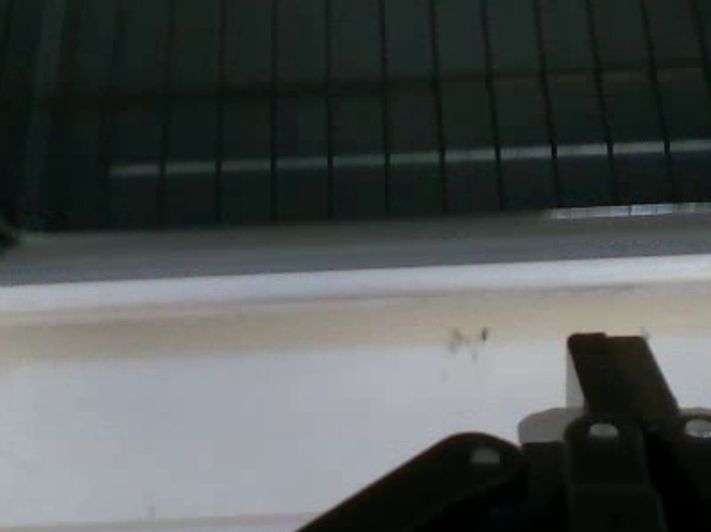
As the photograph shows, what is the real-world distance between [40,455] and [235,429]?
0.262ft

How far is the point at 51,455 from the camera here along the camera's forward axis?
1.502ft

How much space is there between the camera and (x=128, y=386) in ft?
1.512

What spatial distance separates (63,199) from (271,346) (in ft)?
0.353

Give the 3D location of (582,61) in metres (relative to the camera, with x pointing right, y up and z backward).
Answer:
(0.103, 0.093, -0.482)

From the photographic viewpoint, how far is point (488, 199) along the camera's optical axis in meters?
0.456

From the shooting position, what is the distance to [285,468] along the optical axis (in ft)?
1.471

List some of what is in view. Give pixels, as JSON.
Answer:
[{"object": "dark wire rack", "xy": [416, 106]}]

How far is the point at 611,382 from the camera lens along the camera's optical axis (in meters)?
0.157

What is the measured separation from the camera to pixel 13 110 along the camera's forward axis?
46.4cm

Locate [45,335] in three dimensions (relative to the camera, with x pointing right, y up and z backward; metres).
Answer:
(-0.130, -0.029, -0.469)

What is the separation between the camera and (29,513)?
453mm

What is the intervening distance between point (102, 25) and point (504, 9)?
0.185 m

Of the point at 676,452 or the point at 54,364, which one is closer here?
the point at 676,452

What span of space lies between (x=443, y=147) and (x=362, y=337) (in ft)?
0.295

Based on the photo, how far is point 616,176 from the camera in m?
0.456

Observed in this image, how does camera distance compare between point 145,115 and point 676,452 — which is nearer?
point 676,452
